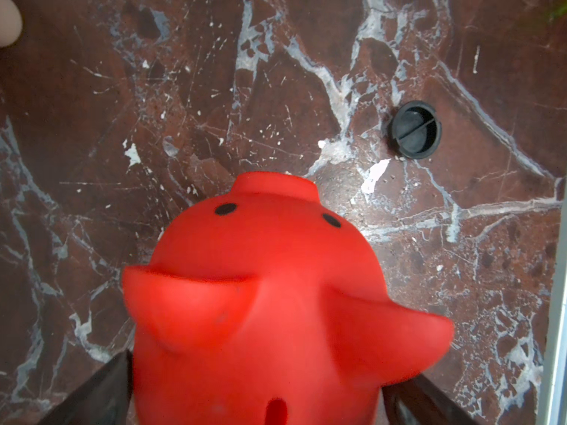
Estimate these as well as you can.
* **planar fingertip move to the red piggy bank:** 0.5 cm right, 3.7 cm up
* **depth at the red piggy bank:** 6.1 cm
